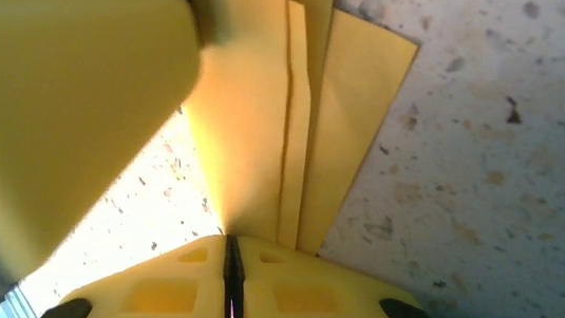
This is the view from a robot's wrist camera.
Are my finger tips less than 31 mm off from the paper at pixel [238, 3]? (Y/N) N.
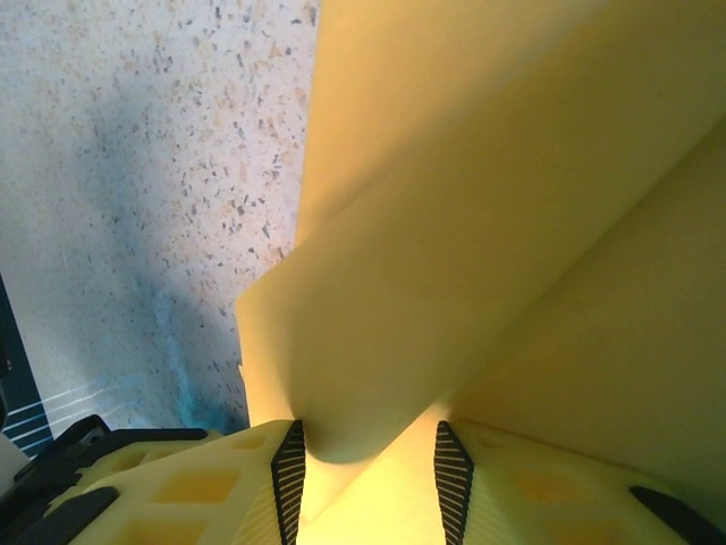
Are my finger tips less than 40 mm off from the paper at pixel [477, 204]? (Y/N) N.
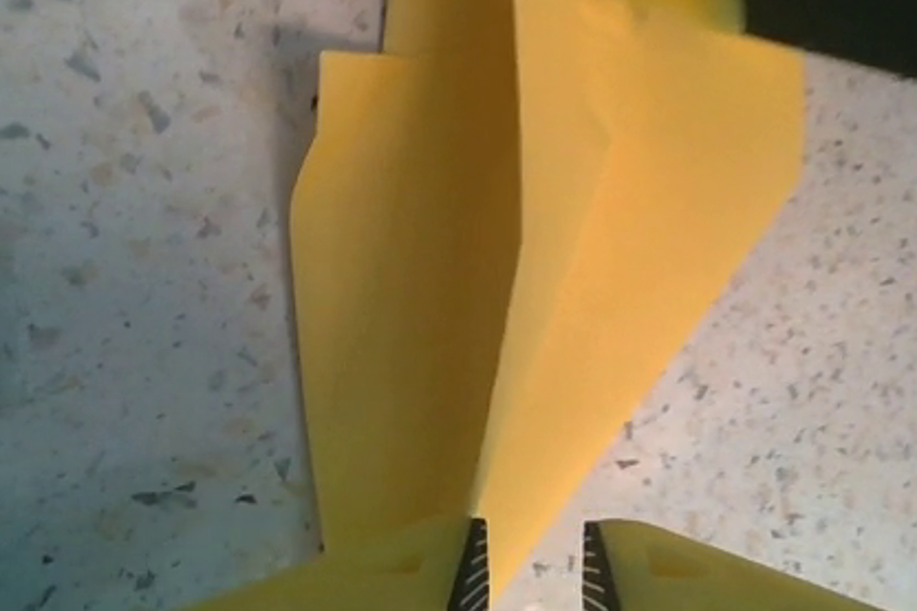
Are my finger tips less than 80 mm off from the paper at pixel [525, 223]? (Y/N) Y.
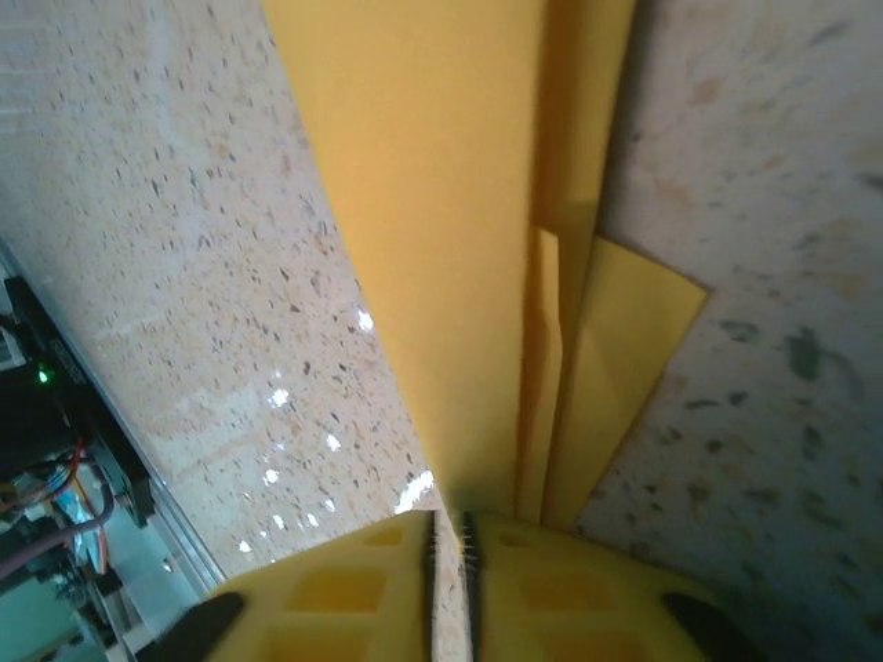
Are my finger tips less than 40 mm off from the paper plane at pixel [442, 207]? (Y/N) N.
